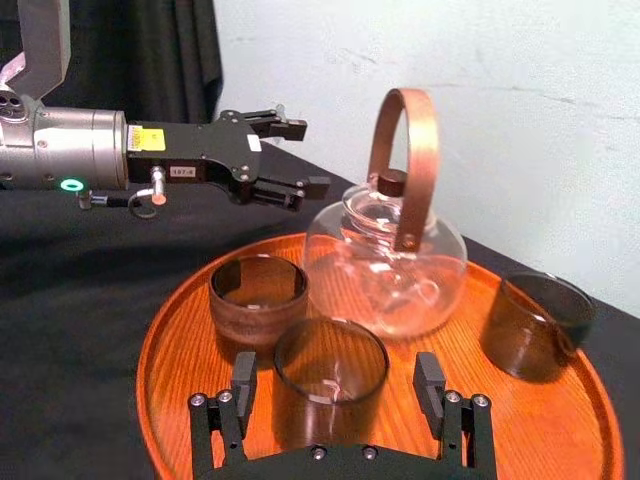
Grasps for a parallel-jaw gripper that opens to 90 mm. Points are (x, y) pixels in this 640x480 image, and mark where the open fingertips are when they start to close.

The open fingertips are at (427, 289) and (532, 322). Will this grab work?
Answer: No

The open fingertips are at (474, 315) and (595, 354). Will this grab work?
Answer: Yes

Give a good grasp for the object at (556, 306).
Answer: [[478, 304], [597, 352]]

